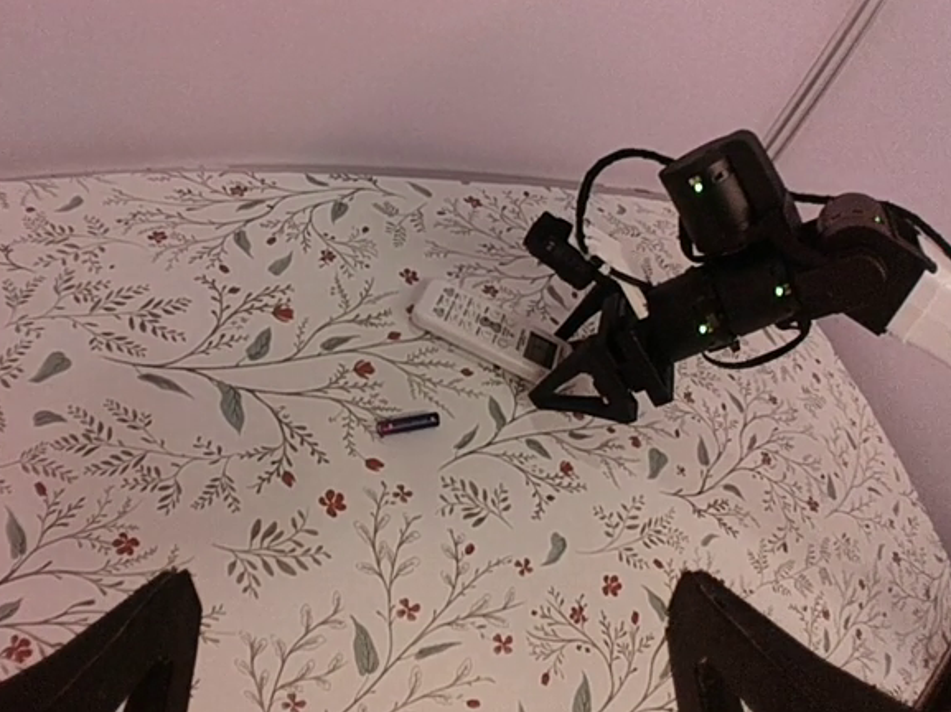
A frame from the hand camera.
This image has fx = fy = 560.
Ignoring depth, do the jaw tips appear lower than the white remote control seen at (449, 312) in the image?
Yes.
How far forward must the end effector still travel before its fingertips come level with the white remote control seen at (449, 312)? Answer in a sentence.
The axial distance from the jaws to the white remote control is 35.6cm.
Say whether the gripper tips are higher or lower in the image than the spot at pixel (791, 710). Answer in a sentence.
In the image, the gripper tips appear higher than the spot at pixel (791, 710).
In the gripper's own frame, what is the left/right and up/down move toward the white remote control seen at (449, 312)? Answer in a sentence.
To center the white remote control seen at (449, 312) on the tool axis, the gripper moves 1.2cm to the right and 9.5cm down.
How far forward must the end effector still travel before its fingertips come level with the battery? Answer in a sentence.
The axial distance from the jaws to the battery is 25.1cm.
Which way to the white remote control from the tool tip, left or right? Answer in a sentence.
In the photo, the white remote control is found to the right of the gripper.
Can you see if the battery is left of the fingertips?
yes
